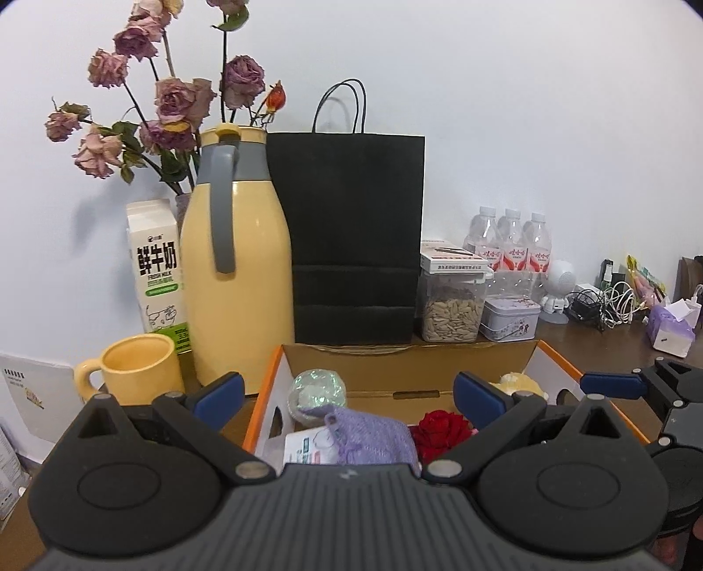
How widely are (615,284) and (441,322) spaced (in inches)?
20.74

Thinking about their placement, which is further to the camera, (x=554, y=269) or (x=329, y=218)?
(x=554, y=269)

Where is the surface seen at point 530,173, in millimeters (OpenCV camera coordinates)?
(382, -253, 581)

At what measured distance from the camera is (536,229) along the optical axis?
588mm

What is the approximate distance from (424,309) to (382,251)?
4.80 inches

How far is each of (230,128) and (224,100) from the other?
0.114 meters

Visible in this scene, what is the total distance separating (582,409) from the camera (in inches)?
2.89

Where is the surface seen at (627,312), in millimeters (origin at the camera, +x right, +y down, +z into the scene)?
(687, 46, 593)

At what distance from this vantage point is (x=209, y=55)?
45.5 cm

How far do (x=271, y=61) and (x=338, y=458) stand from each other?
0.614 m

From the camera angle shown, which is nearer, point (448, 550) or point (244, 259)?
point (448, 550)

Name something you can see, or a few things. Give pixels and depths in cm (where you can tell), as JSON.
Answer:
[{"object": "small tin", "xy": [509, 319], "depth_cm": 51.9}, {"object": "yellow mug", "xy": [136, 367]}, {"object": "seed jar", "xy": [453, 302], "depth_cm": 50.7}, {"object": "thermos", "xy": [237, 272], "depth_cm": 32.8}, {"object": "pouch", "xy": [368, 435], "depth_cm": 20.0}]

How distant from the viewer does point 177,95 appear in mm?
296

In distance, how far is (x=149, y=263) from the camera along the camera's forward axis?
0.395 m

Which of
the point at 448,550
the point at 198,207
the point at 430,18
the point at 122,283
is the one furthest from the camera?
the point at 122,283

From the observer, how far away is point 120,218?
0.529 meters

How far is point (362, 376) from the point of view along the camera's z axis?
37.6cm

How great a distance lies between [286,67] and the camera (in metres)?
0.483
